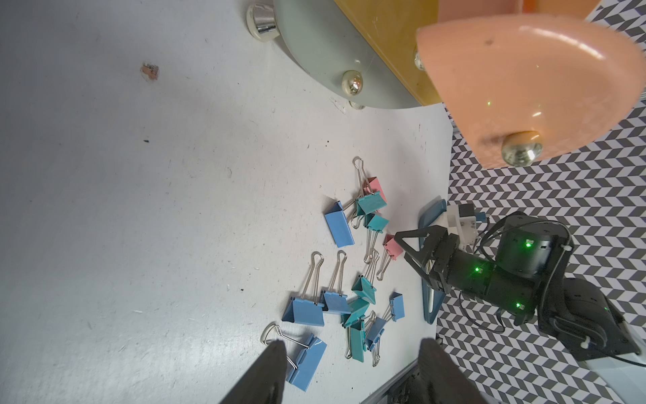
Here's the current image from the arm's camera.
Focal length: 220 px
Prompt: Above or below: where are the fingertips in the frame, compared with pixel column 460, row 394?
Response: above

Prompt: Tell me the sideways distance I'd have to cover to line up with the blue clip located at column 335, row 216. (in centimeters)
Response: 0.7 cm to the left

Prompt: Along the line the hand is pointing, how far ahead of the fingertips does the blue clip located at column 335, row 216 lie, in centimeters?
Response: approximately 20.1 cm

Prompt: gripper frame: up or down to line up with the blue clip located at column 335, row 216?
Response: down

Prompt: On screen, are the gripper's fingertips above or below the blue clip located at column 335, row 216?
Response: below

